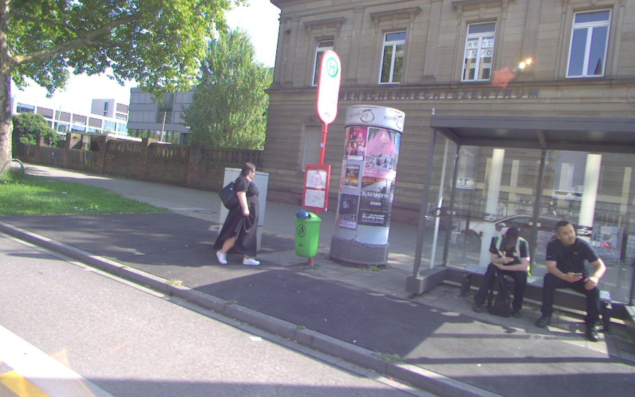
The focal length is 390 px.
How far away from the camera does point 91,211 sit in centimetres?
1025

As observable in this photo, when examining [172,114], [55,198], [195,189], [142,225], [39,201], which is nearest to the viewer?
[142,225]

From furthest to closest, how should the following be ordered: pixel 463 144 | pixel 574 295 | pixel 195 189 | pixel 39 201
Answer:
pixel 195 189
pixel 39 201
pixel 463 144
pixel 574 295

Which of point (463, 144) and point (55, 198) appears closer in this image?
point (463, 144)

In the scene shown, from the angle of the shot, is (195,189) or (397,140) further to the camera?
(195,189)

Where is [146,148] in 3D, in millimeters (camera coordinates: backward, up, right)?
(-24669, 2938, -10495)

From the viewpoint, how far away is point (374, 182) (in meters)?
6.92

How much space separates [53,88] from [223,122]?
42.6ft

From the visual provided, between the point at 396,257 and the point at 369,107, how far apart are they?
3.35 meters

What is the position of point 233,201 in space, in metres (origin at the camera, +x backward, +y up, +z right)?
(-6.09, -0.05, -1.29)

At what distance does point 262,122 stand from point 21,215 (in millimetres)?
32802

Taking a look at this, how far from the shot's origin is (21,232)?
7267 mm

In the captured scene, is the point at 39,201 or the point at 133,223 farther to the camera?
the point at 39,201

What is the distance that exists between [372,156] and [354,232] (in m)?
1.34

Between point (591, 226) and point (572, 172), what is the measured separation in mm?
8405

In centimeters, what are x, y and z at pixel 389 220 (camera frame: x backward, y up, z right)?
(-725, -40, 135)

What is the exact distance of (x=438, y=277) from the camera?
20.0ft

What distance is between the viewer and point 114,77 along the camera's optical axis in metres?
24.0

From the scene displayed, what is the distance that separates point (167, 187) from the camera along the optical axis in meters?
22.3

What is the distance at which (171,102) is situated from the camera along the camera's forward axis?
258 ft

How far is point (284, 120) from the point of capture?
1886 cm

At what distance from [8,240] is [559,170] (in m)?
14.6

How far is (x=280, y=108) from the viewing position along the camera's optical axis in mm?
19024
